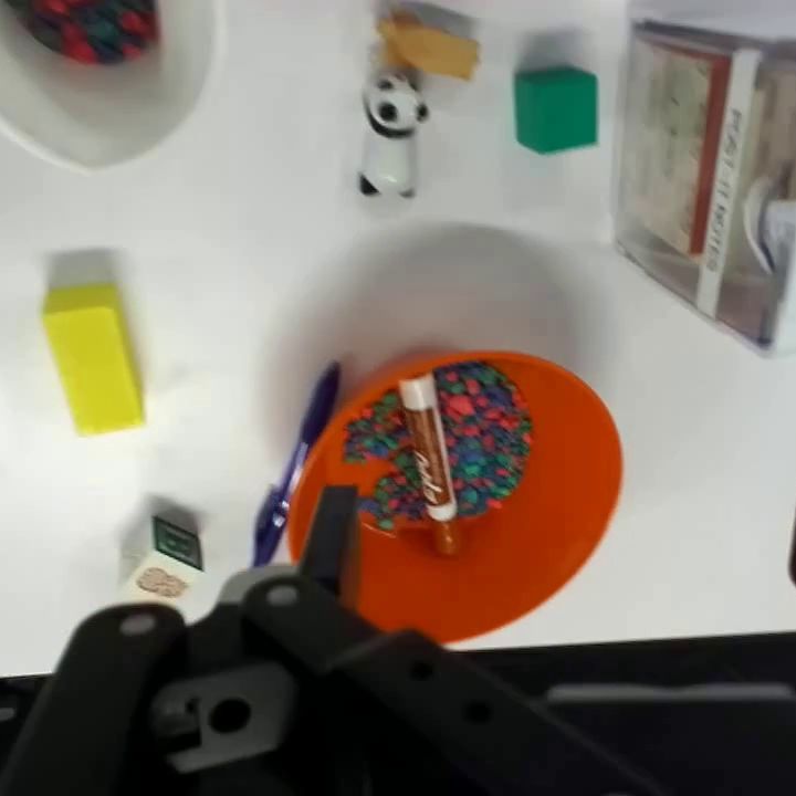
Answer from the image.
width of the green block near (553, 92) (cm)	3.7
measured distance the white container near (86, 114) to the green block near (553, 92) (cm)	19.5
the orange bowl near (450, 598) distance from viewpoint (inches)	18.6
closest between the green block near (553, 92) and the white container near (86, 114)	white container
